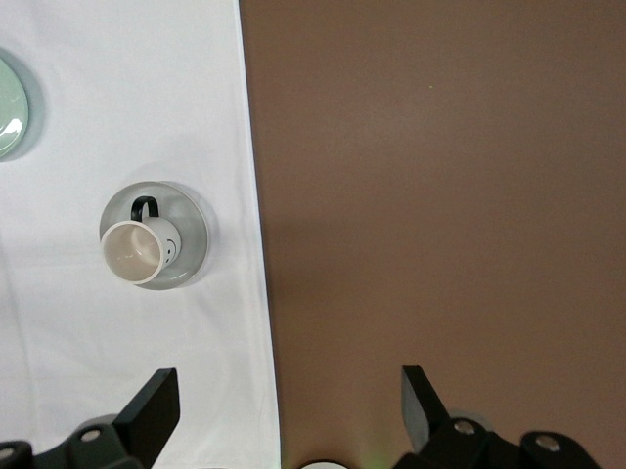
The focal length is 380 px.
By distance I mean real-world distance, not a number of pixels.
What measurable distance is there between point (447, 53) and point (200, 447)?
0.810 metres

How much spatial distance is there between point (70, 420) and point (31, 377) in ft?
0.358

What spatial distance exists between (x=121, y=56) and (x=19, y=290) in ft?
1.482

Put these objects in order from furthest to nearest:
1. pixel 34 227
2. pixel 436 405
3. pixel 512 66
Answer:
pixel 34 227 > pixel 512 66 > pixel 436 405

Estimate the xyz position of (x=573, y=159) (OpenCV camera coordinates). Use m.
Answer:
(0.404, -0.119, 0.586)

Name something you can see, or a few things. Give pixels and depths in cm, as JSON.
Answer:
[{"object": "mug", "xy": [135, 254], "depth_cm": 60.5}, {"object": "gray plate", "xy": [191, 241], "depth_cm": 63.6}]

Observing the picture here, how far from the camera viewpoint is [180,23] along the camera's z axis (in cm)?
58.1

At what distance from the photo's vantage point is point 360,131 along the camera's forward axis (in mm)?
596

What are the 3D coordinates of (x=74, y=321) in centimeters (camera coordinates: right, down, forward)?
(-43.5, 15.6, 67.8)

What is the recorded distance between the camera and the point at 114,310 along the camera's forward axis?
67.0cm

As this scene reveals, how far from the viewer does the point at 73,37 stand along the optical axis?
1.944 ft

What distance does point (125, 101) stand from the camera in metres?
0.606

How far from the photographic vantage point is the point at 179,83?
23.50 inches

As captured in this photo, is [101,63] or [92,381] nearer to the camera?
[101,63]

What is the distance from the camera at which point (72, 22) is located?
0.589 m

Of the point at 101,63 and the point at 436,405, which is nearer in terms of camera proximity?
the point at 436,405

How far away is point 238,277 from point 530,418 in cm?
57.3

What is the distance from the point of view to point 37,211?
646 mm
